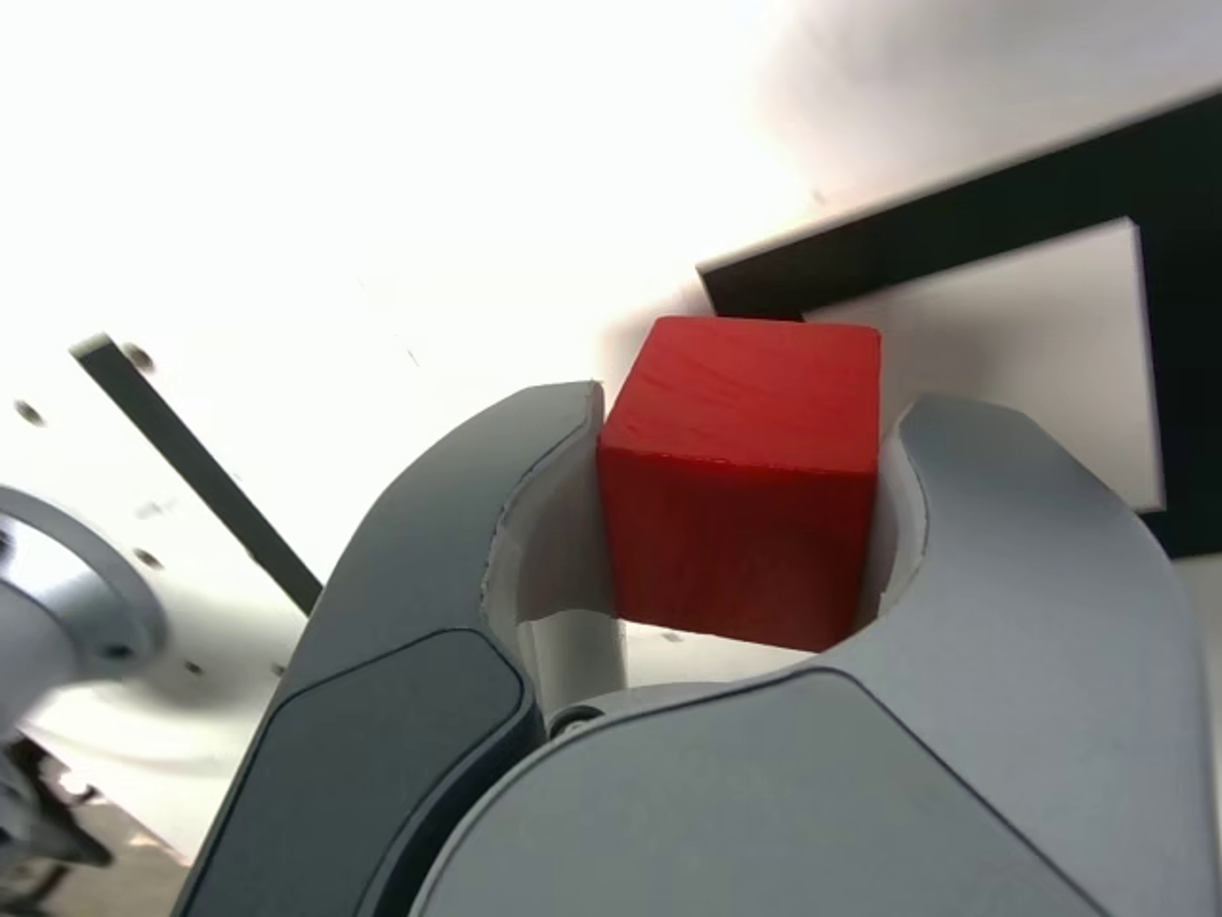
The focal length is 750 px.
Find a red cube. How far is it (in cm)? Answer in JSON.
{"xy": [739, 434], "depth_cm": 10.5}
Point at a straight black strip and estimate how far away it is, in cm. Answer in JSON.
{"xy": [100, 358], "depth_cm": 22.5}
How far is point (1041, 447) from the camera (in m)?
0.087
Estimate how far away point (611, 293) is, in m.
0.171
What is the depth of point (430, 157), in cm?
16.2
